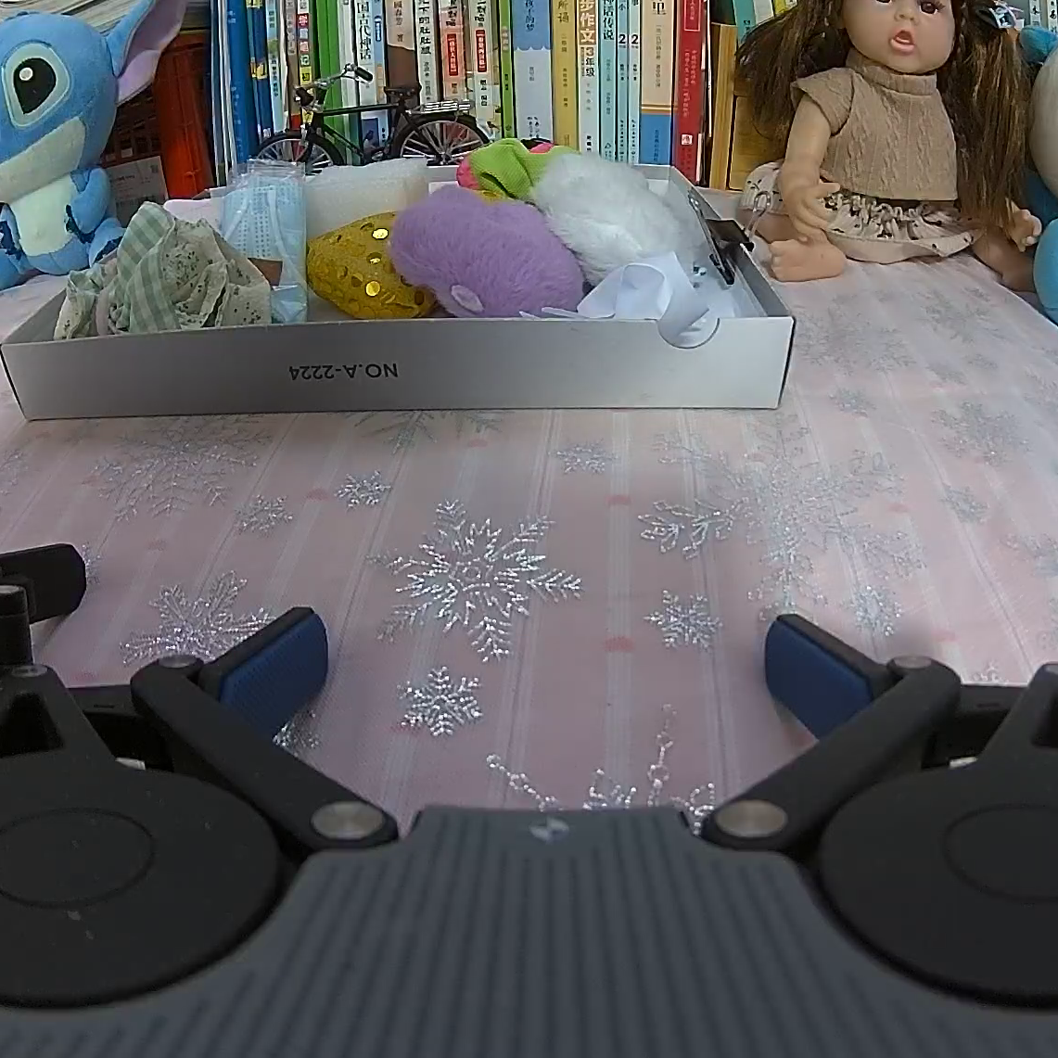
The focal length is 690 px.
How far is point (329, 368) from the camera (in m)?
0.217
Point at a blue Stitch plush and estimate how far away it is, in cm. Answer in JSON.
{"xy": [27, 105], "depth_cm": 27.9}
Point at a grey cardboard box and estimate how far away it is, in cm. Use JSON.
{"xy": [336, 364], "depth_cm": 21.7}
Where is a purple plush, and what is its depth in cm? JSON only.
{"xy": [485, 256], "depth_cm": 24.5}
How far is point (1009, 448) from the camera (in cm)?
21.8
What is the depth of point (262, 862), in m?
0.051
